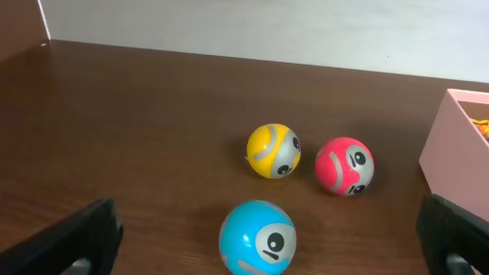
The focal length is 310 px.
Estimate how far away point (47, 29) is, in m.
0.691
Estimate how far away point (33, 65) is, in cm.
58.0
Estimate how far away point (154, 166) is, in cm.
35.9
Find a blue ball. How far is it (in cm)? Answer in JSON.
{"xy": [257, 232], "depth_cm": 22.1}
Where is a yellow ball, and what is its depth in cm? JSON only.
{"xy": [274, 145], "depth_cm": 32.1}
